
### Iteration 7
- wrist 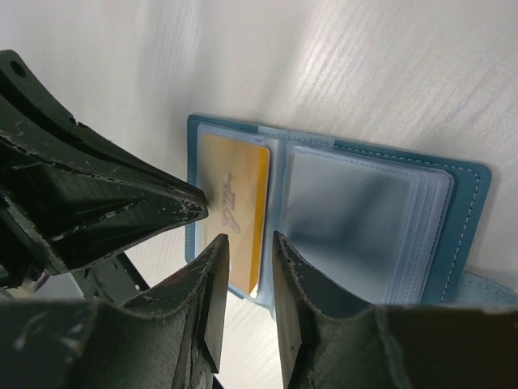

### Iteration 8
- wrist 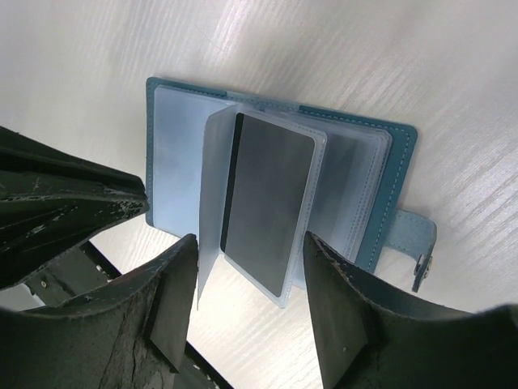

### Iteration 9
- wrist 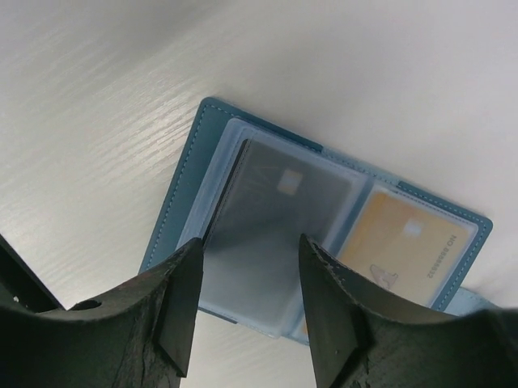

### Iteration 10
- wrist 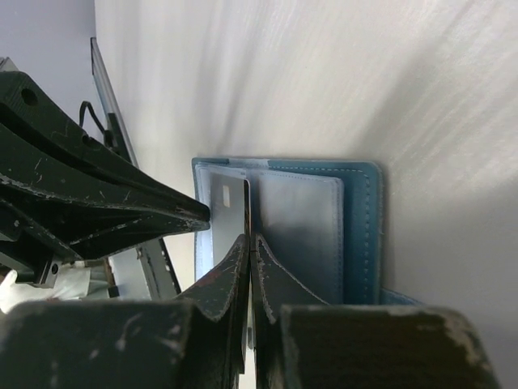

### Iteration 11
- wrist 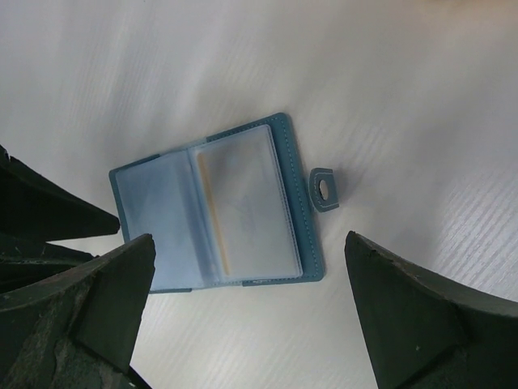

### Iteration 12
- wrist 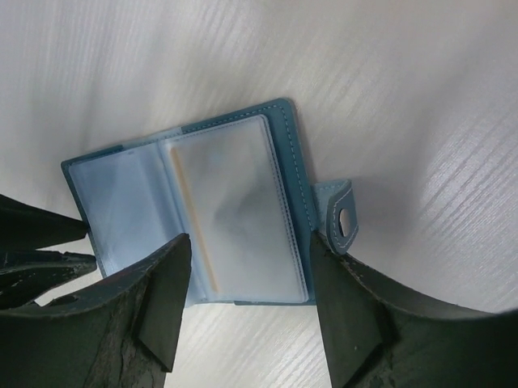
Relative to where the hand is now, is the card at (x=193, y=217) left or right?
Left
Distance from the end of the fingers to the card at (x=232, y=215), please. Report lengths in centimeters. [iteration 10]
2.8 centimetres
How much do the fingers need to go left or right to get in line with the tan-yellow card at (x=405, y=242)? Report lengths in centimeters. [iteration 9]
7.7 centimetres to the right
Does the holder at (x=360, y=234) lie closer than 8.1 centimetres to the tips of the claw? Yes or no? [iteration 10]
Yes
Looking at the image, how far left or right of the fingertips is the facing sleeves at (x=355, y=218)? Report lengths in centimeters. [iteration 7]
4.7 centimetres to the right
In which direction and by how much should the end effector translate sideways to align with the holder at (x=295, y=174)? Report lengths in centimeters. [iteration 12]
2.1 centimetres to the right
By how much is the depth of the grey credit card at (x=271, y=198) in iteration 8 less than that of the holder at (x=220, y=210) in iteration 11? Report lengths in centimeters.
5.3 centimetres
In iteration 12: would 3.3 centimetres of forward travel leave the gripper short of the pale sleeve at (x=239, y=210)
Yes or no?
No
